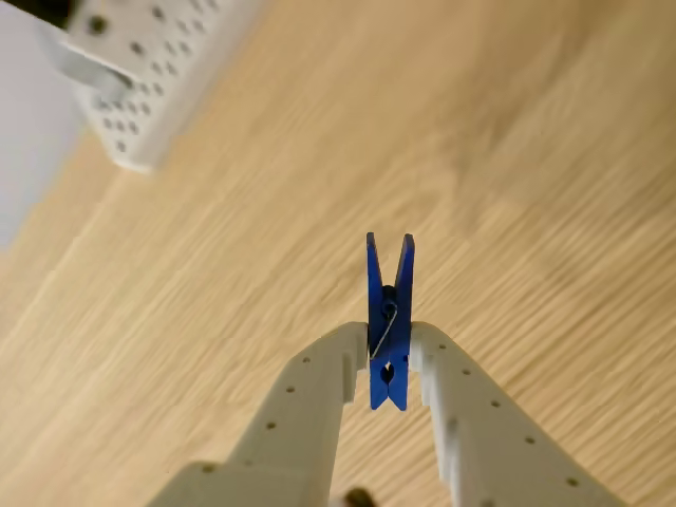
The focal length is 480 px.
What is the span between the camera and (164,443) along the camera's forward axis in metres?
0.284

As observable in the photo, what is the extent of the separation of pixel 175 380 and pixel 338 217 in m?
0.149

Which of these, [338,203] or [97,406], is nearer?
[338,203]

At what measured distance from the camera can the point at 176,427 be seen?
27.9 cm

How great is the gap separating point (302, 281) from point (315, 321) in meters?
0.021

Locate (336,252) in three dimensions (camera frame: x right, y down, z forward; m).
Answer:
(0.004, 0.006, 0.233)

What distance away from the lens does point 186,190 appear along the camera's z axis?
29.0cm

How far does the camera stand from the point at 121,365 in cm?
31.0

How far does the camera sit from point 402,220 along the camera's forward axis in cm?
21.6

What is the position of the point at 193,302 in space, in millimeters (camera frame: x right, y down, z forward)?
(-80, 38, 278)

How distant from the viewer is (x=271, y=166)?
25.6 centimetres

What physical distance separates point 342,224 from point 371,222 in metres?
0.015

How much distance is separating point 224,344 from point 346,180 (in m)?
0.116

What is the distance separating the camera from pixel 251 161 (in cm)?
26.3

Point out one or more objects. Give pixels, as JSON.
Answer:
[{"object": "blue peg", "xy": [388, 318]}, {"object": "crate", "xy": [149, 63]}]

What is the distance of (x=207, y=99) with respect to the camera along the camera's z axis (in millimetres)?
286
